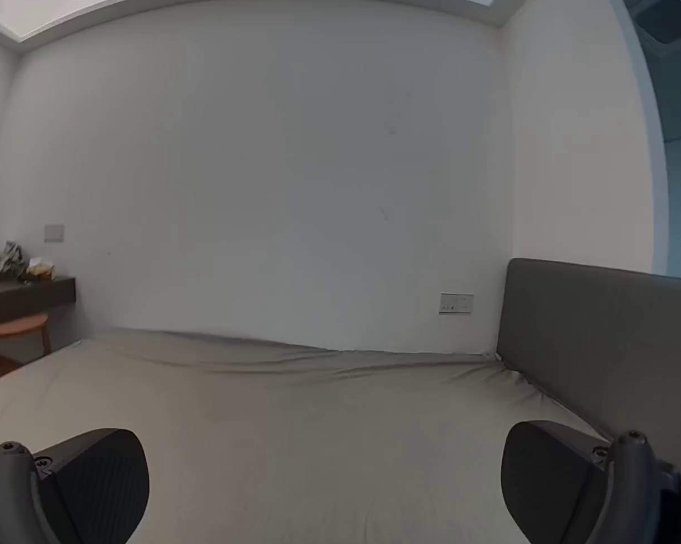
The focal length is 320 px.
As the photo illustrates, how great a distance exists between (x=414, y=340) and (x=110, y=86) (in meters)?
2.135

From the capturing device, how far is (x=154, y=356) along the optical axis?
1.107 m

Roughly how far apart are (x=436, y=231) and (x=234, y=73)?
4.115ft

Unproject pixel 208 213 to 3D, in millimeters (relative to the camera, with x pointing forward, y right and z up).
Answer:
(1377, -606, 274)

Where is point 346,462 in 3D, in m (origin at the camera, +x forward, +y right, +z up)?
(0.657, 0.020, -0.443)

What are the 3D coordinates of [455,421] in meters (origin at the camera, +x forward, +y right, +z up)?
(0.868, 0.356, -0.451)

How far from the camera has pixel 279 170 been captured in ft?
4.537

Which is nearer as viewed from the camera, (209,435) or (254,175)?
(209,435)

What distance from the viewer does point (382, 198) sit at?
1.425 m

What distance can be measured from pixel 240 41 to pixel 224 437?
1.731m

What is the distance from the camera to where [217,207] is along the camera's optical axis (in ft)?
4.519

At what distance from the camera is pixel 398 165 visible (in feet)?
4.649

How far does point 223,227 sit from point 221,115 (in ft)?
1.814

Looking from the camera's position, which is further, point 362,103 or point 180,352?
point 362,103

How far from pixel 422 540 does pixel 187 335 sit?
52.33 inches

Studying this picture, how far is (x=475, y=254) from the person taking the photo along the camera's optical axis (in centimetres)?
148.0

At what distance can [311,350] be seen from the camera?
1406 millimetres

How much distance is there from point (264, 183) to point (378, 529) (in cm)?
134.1

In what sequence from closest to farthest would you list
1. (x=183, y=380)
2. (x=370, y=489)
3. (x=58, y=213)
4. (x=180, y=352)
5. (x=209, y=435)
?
1. (x=370, y=489)
2. (x=209, y=435)
3. (x=183, y=380)
4. (x=180, y=352)
5. (x=58, y=213)

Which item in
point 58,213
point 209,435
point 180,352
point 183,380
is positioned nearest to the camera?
point 209,435

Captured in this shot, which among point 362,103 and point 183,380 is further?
point 362,103

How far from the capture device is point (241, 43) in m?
1.307

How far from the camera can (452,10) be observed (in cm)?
133.3
